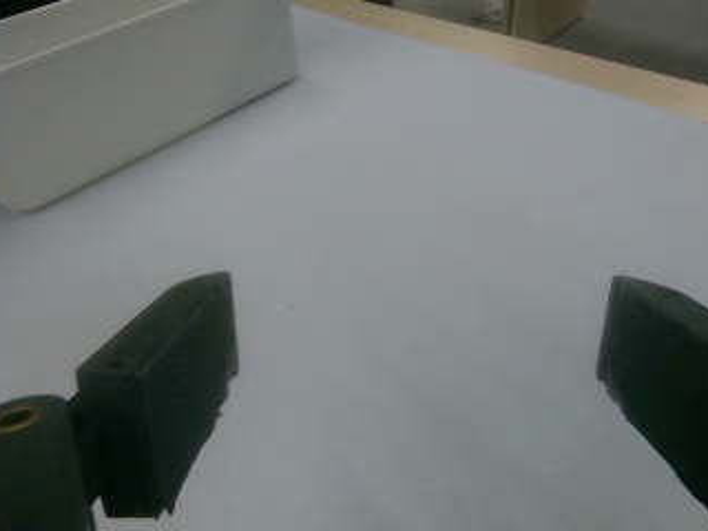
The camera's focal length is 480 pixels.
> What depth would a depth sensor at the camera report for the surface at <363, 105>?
0.399 m
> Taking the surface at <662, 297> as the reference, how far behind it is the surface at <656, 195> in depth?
0.204 m
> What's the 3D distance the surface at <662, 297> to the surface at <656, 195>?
0.247 m
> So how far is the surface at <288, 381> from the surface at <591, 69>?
0.393 m
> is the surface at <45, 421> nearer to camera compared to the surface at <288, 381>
Yes
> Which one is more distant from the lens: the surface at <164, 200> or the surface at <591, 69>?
The surface at <591, 69>
